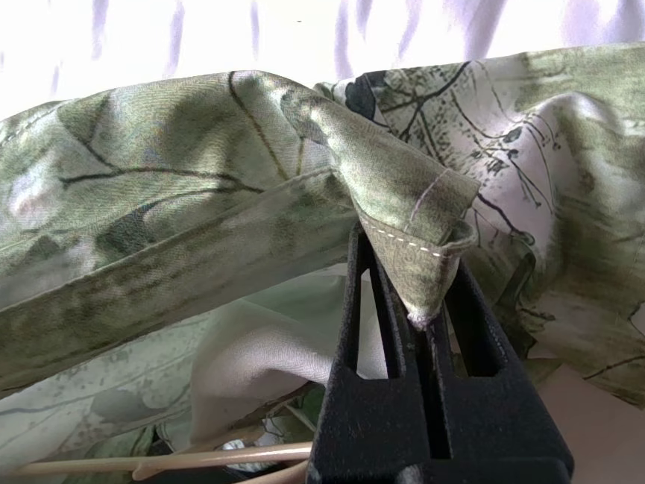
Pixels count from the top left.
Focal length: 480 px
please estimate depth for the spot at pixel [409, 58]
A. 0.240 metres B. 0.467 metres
A

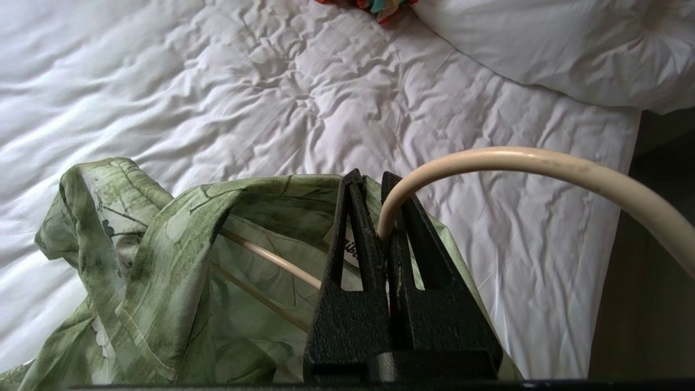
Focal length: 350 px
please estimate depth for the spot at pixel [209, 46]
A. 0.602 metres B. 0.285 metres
A

